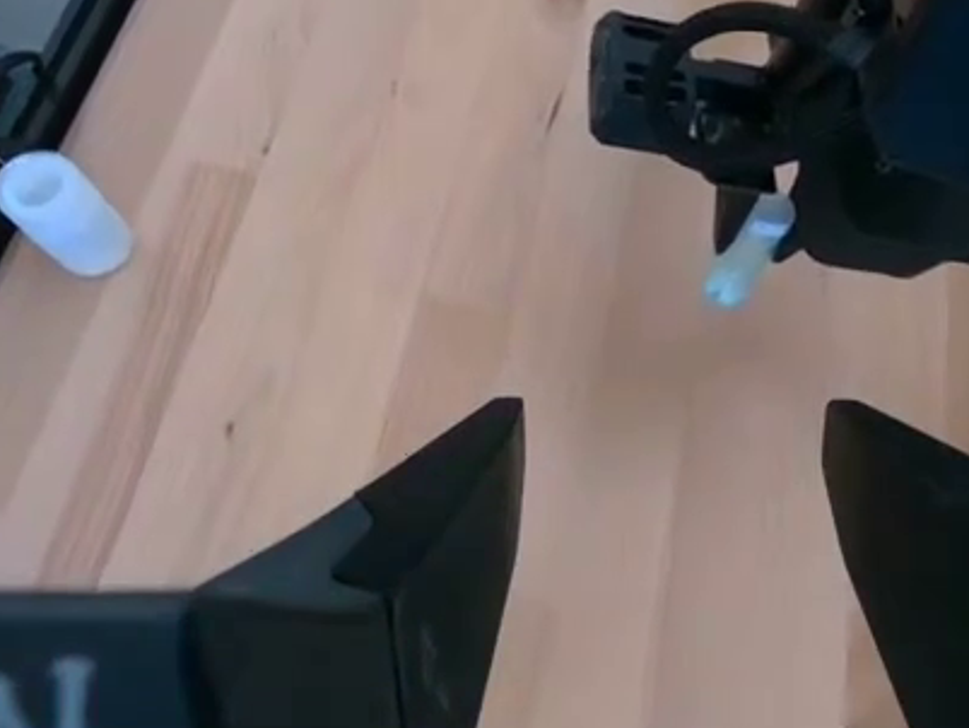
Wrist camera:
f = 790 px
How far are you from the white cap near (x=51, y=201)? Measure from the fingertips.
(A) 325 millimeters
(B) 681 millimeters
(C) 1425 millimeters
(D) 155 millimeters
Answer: A
